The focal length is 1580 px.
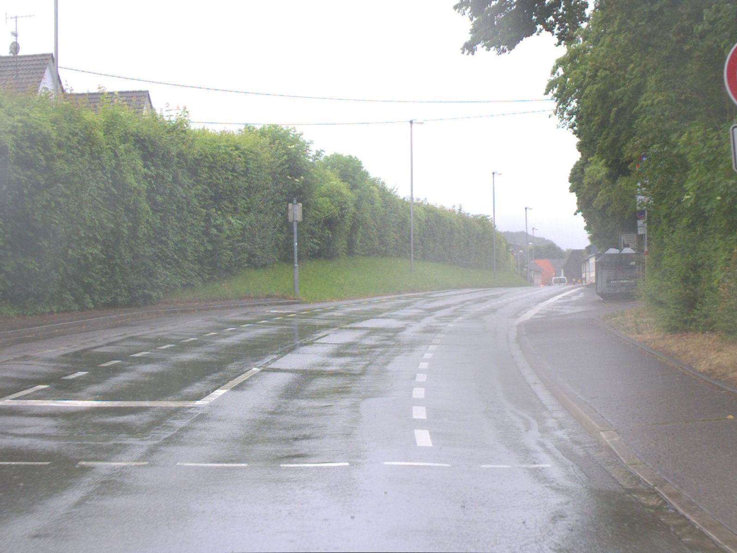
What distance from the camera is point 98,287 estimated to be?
120 feet

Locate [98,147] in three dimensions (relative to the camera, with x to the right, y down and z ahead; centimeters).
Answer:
(-595, -281, 3469)

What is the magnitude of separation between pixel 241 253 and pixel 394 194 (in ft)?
99.9

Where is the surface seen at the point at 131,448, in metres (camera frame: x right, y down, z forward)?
(-1.83, 1.32, 12.18)

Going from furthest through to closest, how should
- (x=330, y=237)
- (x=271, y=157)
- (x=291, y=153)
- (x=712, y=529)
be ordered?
(x=330, y=237) → (x=291, y=153) → (x=271, y=157) → (x=712, y=529)

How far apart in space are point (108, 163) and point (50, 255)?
3561 mm

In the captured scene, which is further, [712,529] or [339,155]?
[339,155]

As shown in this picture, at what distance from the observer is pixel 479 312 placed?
11.1 meters

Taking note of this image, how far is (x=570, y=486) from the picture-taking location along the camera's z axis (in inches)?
421

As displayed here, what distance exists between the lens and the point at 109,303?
123 feet

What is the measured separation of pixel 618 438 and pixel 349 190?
1991 inches

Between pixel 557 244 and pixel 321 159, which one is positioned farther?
pixel 321 159

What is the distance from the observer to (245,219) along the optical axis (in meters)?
45.5

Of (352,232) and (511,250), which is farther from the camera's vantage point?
(352,232)

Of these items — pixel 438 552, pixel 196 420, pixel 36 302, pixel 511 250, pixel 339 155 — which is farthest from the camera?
pixel 339 155

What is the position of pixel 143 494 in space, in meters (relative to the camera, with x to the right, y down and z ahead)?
(-1.41, 1.36, 9.88)

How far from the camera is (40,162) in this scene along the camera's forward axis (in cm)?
3132

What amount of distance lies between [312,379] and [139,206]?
14.4 m

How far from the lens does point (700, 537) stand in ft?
28.7

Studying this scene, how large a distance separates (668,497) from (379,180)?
58.5 m

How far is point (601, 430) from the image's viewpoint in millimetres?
13352

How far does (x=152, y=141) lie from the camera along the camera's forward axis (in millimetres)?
39660

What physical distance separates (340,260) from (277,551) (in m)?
57.4
